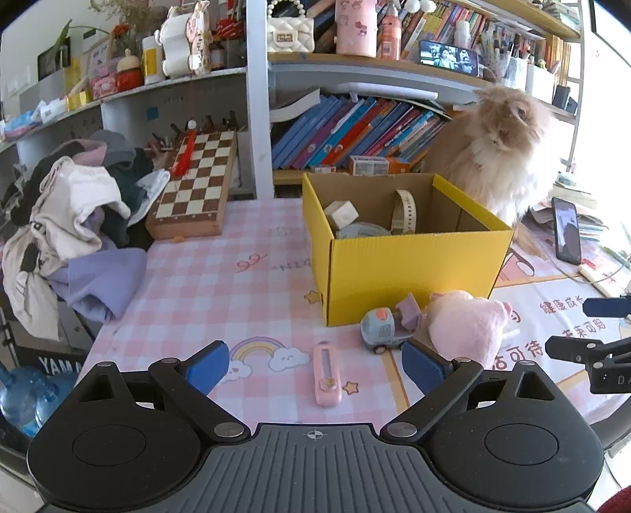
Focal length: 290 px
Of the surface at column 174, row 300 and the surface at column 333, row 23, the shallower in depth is the surface at column 174, row 300.
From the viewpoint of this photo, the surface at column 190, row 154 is fifty-six centimetres away.
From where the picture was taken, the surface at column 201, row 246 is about forty-eight centimetres away.
